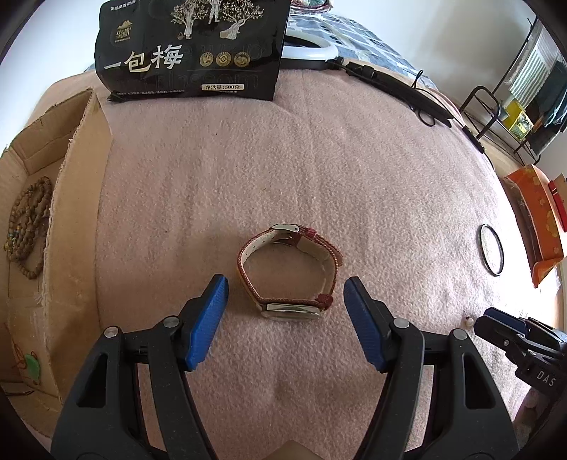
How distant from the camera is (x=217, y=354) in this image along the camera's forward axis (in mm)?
105

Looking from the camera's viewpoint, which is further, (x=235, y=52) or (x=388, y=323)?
(x=235, y=52)

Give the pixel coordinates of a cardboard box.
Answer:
(71, 198)

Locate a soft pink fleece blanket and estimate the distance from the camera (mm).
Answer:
[319,159], 182 mm

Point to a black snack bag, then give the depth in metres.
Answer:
(191,50), 0.158 metres

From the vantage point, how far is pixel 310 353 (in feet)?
0.37

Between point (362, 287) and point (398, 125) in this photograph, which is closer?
point (362, 287)

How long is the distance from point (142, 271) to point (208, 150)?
0.359 ft

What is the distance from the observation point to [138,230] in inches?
5.10

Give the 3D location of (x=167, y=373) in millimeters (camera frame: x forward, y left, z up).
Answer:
(47, 35, -45)

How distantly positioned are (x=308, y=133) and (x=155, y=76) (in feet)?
0.61

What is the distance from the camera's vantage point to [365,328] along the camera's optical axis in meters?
0.08

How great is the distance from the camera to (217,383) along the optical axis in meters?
0.10

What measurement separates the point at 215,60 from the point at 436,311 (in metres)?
0.31

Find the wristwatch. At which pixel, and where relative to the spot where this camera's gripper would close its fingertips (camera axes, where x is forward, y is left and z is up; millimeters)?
(288,272), offset (4, -3, 3)

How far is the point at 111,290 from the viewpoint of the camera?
10.7 cm

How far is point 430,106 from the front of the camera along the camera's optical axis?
0.27 meters

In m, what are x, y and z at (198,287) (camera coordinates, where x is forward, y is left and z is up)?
(0.121, 0.052, -0.039)

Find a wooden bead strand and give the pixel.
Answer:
[28,226]

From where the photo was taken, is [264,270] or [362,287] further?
[264,270]

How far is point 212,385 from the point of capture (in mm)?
96

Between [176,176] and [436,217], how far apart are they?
238 mm
